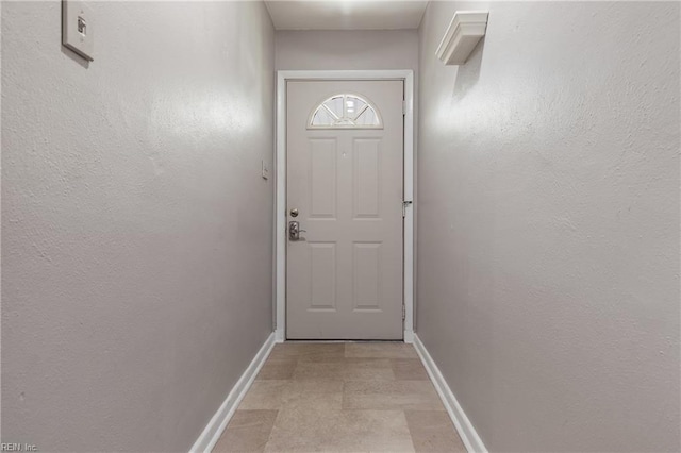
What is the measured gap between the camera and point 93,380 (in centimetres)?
90

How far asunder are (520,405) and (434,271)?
1.25 m

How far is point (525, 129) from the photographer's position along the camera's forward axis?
1190 millimetres

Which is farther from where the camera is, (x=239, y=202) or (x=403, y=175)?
(x=403, y=175)

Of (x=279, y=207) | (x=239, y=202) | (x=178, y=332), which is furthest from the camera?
(x=279, y=207)

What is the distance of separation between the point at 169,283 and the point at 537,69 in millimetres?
1264

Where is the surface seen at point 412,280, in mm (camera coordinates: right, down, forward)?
(554, 415, 3088)

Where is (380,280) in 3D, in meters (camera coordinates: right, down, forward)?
(0.31, 0.42, 3.12)

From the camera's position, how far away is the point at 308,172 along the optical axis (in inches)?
122

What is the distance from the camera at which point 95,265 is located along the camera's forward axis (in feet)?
2.94

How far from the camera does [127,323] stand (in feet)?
3.39

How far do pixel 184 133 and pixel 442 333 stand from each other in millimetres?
1645

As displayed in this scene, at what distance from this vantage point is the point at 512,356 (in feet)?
4.17

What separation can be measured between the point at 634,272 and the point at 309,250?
2.51 meters

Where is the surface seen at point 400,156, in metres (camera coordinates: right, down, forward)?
(0.46, -0.54, 3.08)

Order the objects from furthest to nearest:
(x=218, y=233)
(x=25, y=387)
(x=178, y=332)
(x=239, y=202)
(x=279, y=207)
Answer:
(x=279, y=207) > (x=239, y=202) > (x=218, y=233) > (x=178, y=332) > (x=25, y=387)

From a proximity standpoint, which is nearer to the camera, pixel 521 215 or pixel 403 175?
pixel 521 215

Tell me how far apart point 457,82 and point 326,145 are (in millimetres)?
1332

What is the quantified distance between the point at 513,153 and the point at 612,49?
496 millimetres

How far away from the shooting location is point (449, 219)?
2078 millimetres

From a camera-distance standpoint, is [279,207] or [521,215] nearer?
[521,215]

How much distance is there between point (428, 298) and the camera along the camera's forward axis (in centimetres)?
264

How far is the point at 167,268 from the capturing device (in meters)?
1.25
